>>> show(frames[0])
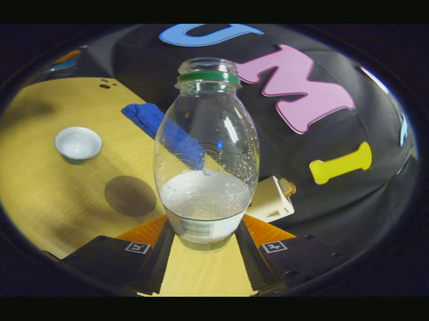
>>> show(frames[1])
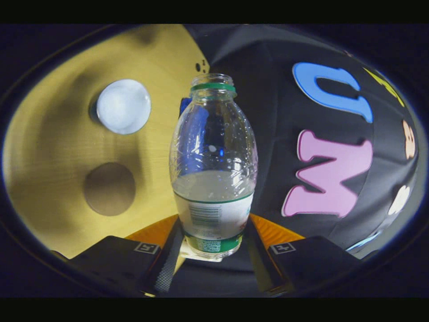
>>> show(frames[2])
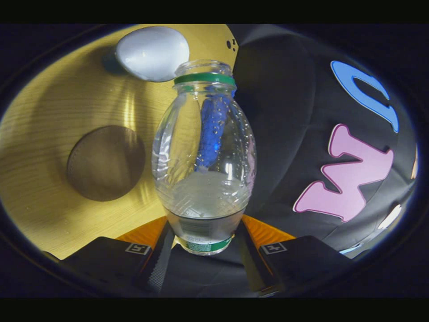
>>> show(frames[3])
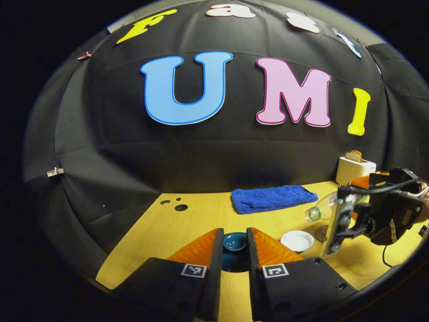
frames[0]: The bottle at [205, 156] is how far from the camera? 2.7 inches
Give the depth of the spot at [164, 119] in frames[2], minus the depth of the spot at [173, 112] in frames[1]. -9.0 inches
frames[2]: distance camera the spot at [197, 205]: 3.2 inches
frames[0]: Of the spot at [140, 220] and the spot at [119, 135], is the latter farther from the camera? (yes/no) Yes
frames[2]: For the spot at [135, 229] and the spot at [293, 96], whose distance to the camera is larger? The spot at [293, 96]
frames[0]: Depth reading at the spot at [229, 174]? 2.9 inches
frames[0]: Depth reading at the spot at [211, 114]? 2.6 inches
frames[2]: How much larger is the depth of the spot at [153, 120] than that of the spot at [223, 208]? 3.4 inches
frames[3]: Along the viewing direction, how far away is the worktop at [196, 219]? 18.0 inches
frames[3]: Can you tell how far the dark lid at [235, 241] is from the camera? 4.4 inches
